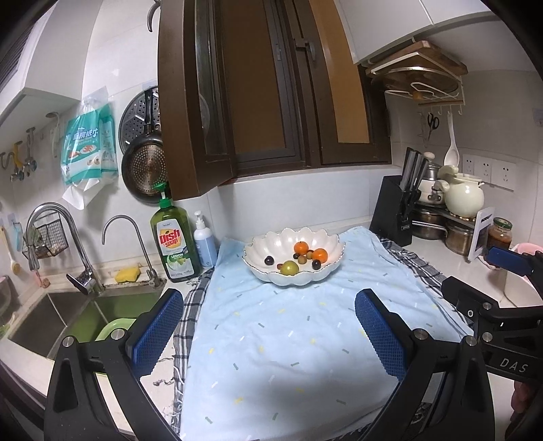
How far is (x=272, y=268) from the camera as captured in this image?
59.1cm

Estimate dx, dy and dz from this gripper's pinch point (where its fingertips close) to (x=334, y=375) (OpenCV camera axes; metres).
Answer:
(0.103, 0.191, 0.129)

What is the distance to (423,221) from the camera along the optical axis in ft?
2.023

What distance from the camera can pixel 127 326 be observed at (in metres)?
0.554

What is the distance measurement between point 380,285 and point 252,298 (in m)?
0.316

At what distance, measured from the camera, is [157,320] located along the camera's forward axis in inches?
3.12

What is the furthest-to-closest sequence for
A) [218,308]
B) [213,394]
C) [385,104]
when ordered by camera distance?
[385,104], [218,308], [213,394]

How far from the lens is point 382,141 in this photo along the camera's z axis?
2.428 feet

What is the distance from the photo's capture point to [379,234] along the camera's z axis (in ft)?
2.247

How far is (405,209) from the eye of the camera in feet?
1.821

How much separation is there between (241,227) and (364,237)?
1.386ft

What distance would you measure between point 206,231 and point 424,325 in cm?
61.3

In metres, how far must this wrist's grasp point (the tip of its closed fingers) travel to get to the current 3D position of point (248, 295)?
0.382

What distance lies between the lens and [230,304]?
463 millimetres

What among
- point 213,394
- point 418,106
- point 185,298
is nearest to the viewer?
point 213,394

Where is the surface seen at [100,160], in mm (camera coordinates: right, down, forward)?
(-514, -215, 454)

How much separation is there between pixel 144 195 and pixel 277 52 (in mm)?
746

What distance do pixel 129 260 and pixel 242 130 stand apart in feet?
2.129

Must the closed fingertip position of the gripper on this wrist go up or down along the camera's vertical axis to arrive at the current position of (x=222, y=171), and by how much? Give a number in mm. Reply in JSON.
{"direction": "up", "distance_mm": 186}

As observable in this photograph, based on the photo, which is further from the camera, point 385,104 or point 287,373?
point 385,104

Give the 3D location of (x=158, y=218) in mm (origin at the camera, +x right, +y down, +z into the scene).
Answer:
(-305, -35, 516)

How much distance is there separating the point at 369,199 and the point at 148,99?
2.831ft

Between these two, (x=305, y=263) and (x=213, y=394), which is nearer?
(x=213, y=394)

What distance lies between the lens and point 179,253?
21.86 inches

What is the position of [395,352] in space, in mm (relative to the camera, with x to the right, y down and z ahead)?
(51, 50, 63)

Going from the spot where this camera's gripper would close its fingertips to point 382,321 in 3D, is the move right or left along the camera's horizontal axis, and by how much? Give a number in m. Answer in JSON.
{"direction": "right", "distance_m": 0.052}

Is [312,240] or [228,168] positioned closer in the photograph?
[228,168]
